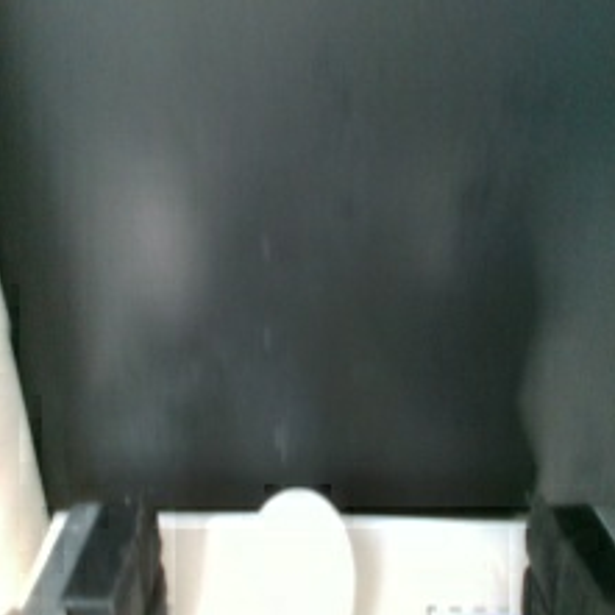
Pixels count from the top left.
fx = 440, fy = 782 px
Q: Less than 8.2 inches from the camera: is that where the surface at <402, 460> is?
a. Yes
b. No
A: a.
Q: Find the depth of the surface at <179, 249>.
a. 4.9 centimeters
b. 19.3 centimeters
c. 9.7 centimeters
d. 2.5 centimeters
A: c.
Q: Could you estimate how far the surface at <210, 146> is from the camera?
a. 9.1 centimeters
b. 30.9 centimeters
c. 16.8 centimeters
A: a.
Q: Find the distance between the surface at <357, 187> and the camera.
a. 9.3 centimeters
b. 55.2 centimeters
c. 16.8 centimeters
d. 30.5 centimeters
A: a.
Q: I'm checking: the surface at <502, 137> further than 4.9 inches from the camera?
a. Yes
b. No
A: b.
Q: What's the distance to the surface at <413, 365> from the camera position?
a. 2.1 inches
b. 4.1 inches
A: b.
